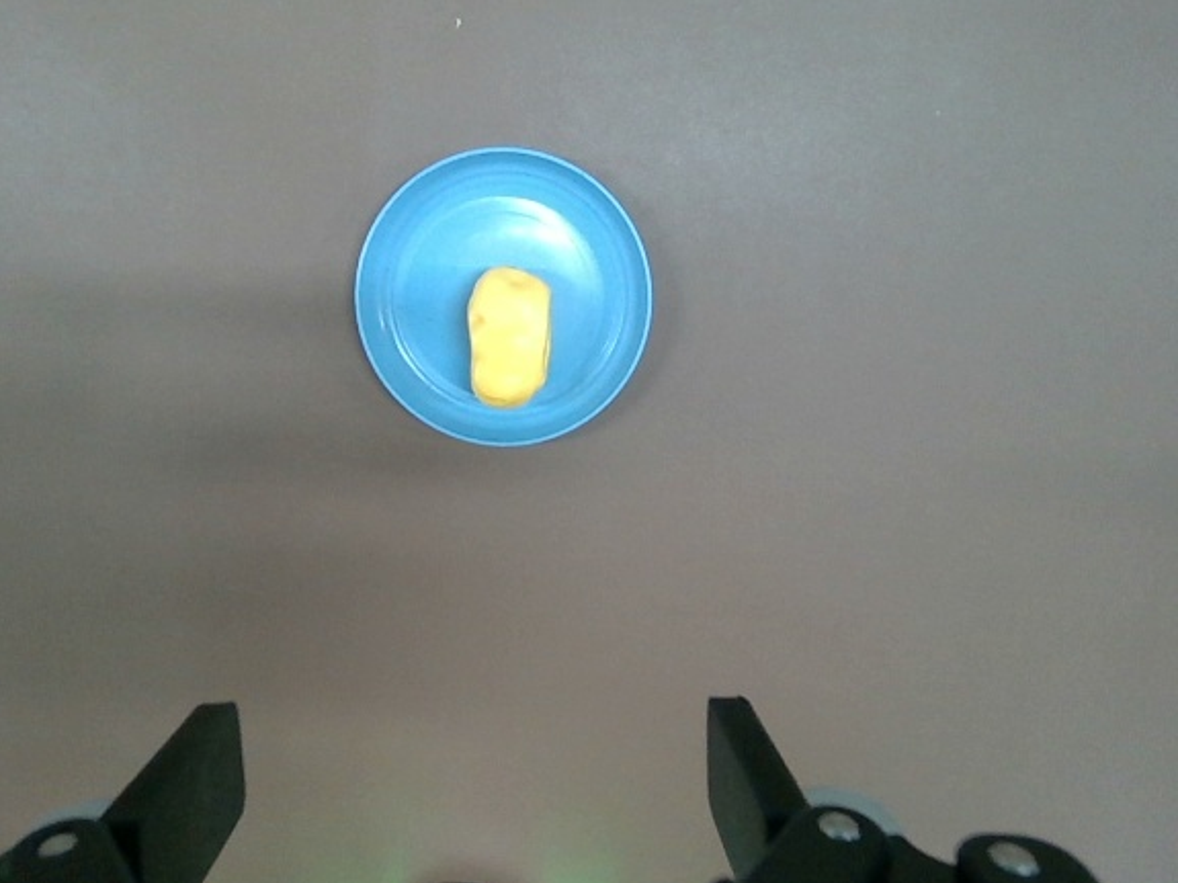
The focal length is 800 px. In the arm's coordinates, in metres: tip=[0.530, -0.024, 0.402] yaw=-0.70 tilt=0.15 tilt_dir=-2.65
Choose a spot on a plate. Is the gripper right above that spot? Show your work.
Plate: at (488, 207)
Going straight down, the gripper lands at: (535, 378)
Error right in the picture: about -0.031 m
Error up in the picture: about 0.107 m
Picture right, in the arm's axes = (cos(yaw), sin(yaw)) = (cos(-0.70), sin(-0.70)) = (0.765, -0.644)
Picture up, in the arm's axes = (-sin(yaw), cos(yaw)) = (0.644, 0.765)
Move = error right * picture right + error up * picture up = -0.031 * (0.765, -0.644) + 0.107 * (0.644, 0.765) = (0.045, 0.102) m
New position = tip + move = (0.530, -0.024) + (0.045, 0.102) = (0.575, 0.078) m
Distance to move = sqrt(0.045^2 + 0.102^2) = 0.111 m
Lined up (within 0.02 m)? 0.111 >= 0.02, so no
